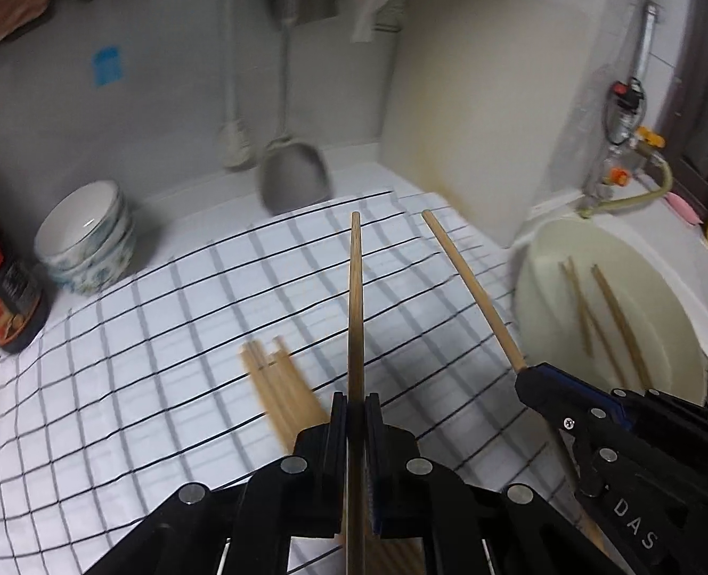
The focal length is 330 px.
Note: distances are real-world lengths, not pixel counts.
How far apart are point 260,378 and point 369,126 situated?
0.43 meters

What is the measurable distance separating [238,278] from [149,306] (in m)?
0.10

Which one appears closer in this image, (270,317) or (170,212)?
(270,317)

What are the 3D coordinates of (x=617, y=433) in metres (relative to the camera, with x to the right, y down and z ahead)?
(0.098, 0.051, 0.082)

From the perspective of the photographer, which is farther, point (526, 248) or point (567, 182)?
point (567, 182)

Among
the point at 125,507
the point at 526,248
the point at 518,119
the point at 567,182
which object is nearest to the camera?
the point at 125,507

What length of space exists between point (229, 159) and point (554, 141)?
1.308 ft

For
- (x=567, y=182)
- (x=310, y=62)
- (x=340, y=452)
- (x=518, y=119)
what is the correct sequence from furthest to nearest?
(x=567, y=182) > (x=310, y=62) > (x=518, y=119) > (x=340, y=452)

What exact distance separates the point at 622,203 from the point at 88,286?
0.82m

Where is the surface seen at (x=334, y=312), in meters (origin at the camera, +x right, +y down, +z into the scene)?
(-0.019, 0.024, 0.309)

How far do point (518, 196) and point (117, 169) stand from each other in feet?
1.64

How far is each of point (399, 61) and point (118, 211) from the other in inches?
17.03

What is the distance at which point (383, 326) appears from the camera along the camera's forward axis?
0.994 ft

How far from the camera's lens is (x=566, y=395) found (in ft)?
0.37

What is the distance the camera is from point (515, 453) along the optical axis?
0.731 feet

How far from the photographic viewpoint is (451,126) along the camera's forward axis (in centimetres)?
39.7

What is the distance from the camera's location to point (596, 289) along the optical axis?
345mm

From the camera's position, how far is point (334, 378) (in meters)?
0.26

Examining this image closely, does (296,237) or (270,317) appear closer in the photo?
(270,317)

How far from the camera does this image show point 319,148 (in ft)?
1.56

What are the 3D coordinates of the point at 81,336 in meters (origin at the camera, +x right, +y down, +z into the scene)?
(-0.277, 0.041, 0.244)

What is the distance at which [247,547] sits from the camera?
4.5cm

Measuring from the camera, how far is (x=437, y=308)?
0.32 meters
